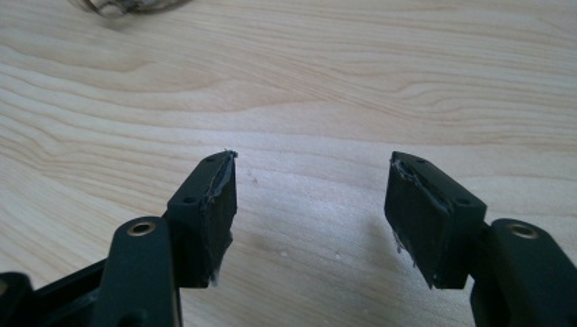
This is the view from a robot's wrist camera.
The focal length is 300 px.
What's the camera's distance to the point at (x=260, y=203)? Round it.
13 cm

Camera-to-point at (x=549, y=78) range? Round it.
15 cm

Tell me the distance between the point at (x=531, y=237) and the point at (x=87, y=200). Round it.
16 cm

